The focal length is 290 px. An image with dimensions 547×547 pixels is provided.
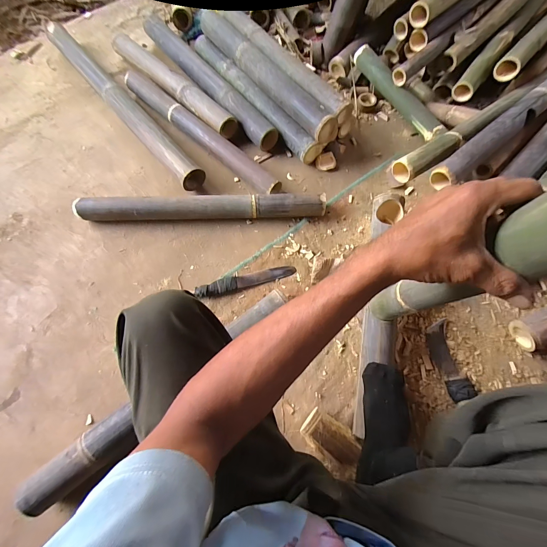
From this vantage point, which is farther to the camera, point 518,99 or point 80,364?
point 518,99

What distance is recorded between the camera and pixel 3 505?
55.8 centimetres

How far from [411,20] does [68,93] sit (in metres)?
1.109

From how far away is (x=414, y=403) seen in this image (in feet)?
2.079

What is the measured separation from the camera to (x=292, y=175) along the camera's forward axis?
2.814 feet

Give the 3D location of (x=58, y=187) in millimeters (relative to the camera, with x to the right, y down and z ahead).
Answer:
(-634, -255, 852)

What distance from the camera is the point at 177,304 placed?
361 mm

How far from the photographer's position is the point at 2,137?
0.913m

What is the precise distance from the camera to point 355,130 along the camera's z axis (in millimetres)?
908

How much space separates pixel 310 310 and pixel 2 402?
767 mm

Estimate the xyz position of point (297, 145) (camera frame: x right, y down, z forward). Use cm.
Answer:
(7.1, -37.4, 84.5)

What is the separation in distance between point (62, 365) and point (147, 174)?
0.553m

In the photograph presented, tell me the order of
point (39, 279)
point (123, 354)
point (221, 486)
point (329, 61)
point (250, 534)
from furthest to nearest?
point (329, 61) → point (39, 279) → point (123, 354) → point (221, 486) → point (250, 534)

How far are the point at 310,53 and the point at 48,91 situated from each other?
0.911m

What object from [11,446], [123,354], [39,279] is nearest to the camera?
[123,354]

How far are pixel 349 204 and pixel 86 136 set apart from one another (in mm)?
843

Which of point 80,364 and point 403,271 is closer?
point 403,271

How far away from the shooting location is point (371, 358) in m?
0.588

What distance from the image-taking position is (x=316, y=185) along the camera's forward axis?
2.802ft

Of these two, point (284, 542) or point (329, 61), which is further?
point (329, 61)

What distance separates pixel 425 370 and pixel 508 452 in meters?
0.436

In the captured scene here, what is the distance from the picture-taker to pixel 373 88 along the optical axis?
0.941 meters

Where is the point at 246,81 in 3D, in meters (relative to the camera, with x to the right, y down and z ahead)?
(-0.085, -0.604, 0.910)
